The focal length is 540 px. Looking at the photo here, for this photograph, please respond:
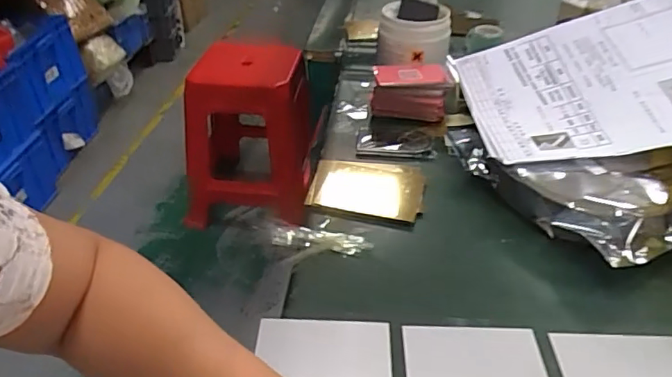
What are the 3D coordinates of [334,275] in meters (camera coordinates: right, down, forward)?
(-0.001, 0.074, 0.462)

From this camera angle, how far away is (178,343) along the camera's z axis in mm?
291

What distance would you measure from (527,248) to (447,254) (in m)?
0.076

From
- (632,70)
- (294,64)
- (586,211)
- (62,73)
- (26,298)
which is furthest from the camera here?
(62,73)

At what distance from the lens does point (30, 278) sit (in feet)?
0.828

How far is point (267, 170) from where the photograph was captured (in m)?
1.934

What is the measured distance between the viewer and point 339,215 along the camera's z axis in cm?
53.1

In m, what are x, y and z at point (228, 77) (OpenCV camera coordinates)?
(-0.292, -0.301, 1.466)

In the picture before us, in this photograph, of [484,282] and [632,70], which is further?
[632,70]

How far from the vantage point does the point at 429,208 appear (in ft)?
1.768

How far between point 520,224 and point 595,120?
0.477 feet

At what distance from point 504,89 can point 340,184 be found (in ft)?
0.737

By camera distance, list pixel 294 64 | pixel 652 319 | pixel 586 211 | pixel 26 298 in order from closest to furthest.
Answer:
pixel 26 298 → pixel 652 319 → pixel 586 211 → pixel 294 64

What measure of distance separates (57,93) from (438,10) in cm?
154.9

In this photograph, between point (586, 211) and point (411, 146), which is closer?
point (586, 211)

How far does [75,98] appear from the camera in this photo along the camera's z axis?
195.4cm

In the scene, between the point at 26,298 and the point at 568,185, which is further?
the point at 568,185

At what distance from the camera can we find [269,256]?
158.4cm

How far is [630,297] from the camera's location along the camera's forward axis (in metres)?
0.439

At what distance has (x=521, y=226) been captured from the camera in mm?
512

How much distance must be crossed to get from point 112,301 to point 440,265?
27.0 cm

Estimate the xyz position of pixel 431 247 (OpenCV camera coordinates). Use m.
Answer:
(0.087, 0.054, 0.493)

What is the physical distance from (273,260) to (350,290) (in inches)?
45.41
